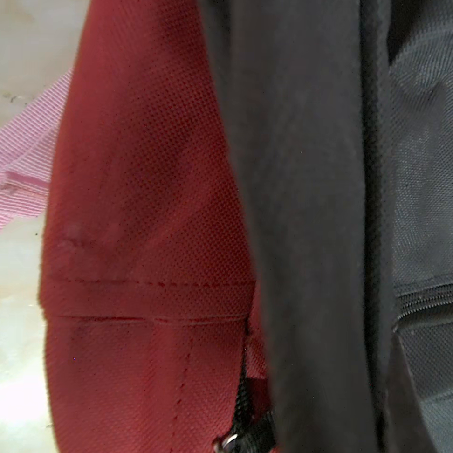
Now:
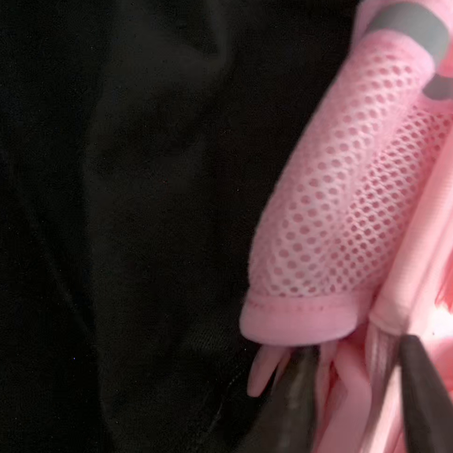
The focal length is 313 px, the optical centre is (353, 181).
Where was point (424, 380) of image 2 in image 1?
moved
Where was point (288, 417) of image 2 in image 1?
on the gripper
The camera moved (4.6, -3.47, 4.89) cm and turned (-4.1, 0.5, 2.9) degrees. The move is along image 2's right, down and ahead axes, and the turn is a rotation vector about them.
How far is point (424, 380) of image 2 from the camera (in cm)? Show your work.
In image 1: it moved, so can't triangulate
Depth by eye ~ 6.8 cm
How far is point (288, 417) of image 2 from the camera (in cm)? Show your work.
In image 1: it moves with the camera, so can't triangulate
Depth by eye ~ 6.2 cm
